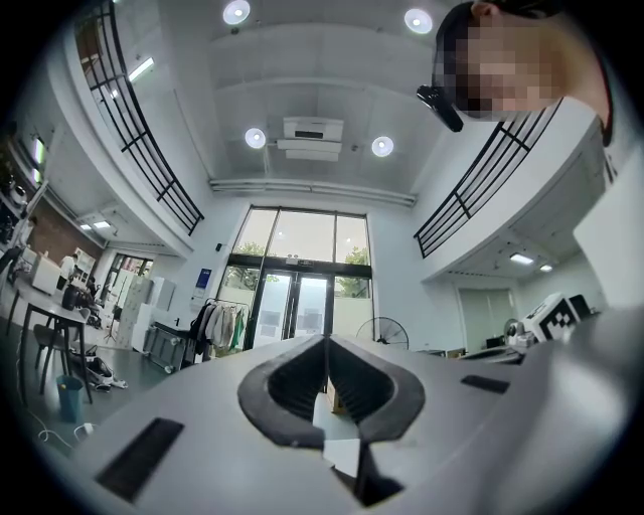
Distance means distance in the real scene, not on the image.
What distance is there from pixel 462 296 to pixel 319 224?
455.0cm

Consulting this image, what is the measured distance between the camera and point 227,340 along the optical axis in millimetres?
2477

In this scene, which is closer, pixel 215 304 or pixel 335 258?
pixel 215 304

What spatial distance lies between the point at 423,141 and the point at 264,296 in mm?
5970

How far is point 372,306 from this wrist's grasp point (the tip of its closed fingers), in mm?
3543

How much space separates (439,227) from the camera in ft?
10.193

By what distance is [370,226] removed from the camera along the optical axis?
4124 millimetres

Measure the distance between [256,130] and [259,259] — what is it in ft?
10.568

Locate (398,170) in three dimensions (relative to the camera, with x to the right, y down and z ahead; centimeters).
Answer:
(248.5, -288.9, 431.8)

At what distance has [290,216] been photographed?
437.2 cm

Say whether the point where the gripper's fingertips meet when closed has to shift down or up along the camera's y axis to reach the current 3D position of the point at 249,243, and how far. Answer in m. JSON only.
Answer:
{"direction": "up", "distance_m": 0.420}

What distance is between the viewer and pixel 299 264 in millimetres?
3590

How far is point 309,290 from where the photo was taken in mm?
3418

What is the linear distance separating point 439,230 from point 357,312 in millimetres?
2796

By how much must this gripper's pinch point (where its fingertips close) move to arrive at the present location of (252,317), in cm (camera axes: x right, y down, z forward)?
(-156.8, 125.1, 288.0)

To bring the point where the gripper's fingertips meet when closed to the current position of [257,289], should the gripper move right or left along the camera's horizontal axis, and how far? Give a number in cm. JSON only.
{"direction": "left", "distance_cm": 152.7}

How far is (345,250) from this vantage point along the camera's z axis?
3.960 m

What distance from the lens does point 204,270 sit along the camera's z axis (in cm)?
309.0

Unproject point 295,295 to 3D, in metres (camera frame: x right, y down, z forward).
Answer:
(-0.644, 0.854, 3.331)

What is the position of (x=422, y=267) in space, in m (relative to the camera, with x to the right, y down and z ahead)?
(2.542, 0.248, 3.523)

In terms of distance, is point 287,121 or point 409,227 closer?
point 287,121

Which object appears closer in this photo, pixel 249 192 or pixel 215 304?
pixel 215 304

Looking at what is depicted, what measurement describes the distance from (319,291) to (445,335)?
3.265 m

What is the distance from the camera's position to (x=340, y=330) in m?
3.045

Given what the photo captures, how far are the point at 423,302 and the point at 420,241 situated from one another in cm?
163.7
